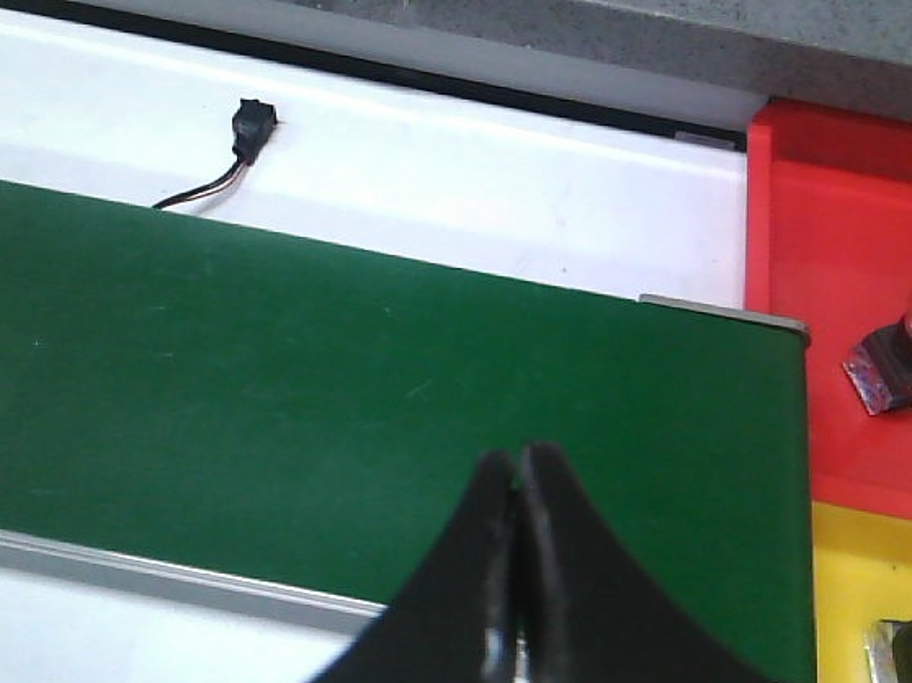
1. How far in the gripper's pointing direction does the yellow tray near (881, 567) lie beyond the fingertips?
The approach-axis offset between the TCP and the yellow tray near (881, 567) is 0.212 metres.
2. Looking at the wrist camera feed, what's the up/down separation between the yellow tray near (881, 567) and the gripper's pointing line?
From the hand camera's perspective, the yellow tray near (881, 567) is offset from the gripper centerline by 0.182 metres down.
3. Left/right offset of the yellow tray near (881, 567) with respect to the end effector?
Measured sideways from the fingers, the position of the yellow tray near (881, 567) is 0.168 metres to the right.
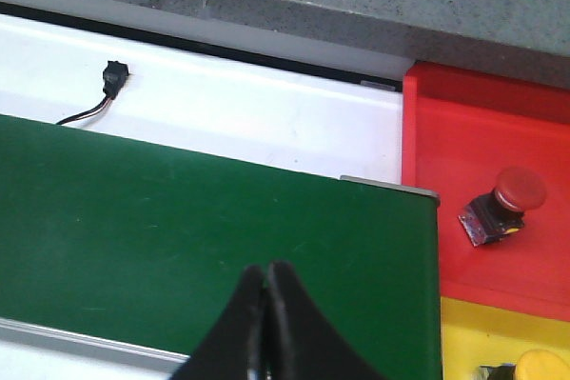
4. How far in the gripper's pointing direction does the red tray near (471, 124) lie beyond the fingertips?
The approach-axis offset between the TCP and the red tray near (471, 124) is 0.390 metres.
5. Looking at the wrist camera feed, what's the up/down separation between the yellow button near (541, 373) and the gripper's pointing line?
From the hand camera's perspective, the yellow button near (541, 373) is offset from the gripper centerline by 0.148 metres down.
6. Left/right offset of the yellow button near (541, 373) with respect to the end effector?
Measured sideways from the fingers, the position of the yellow button near (541, 373) is 0.169 metres to the right.
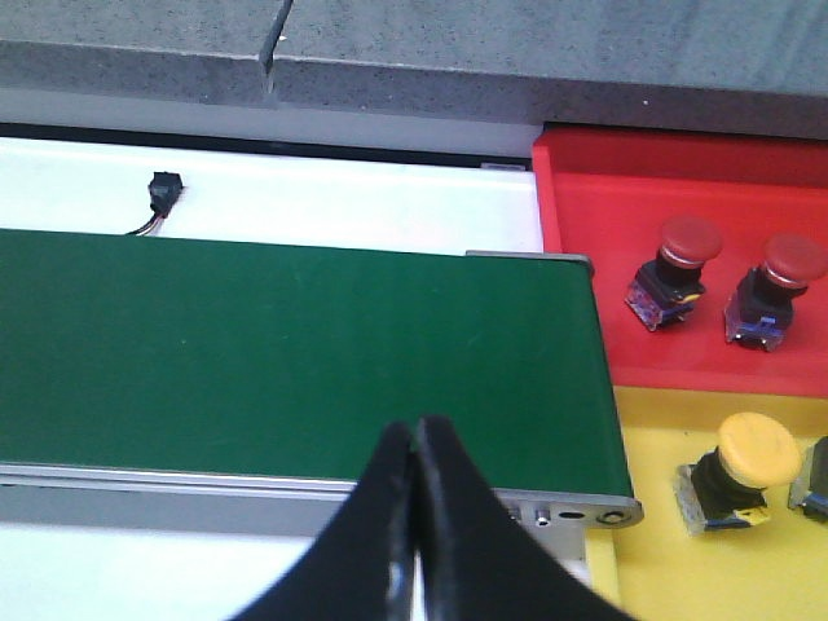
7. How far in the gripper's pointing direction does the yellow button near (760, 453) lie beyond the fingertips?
The approach-axis offset between the TCP and the yellow button near (760, 453) is 0.159 metres.
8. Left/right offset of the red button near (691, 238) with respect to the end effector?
Measured sideways from the fingers, the position of the red button near (691, 238) is 0.168 metres to the right.
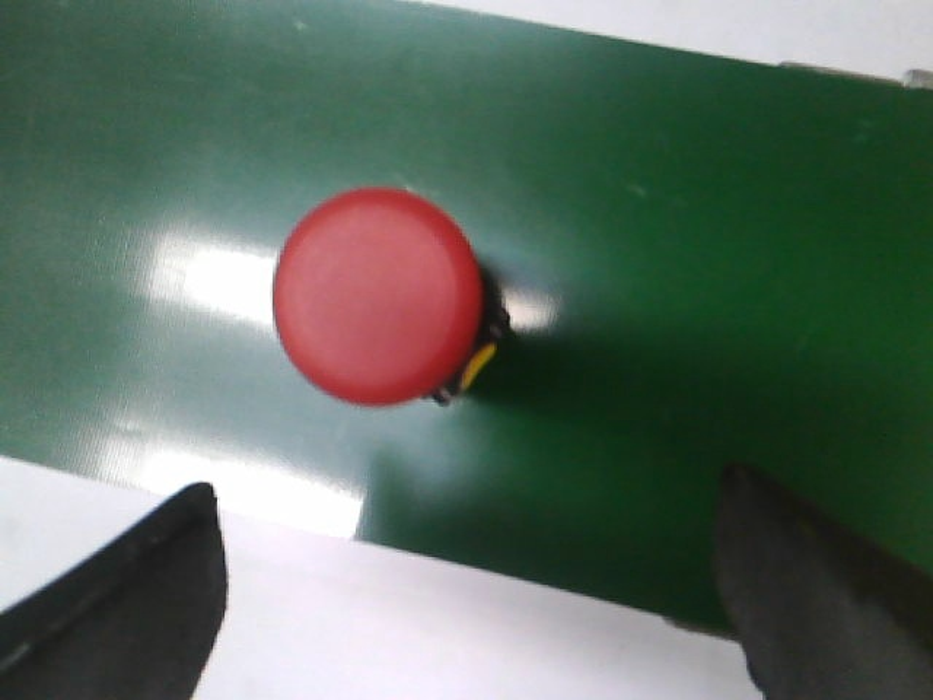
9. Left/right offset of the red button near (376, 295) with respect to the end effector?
Measured sideways from the fingers, the position of the red button near (376, 295) is 0.016 metres to the left.
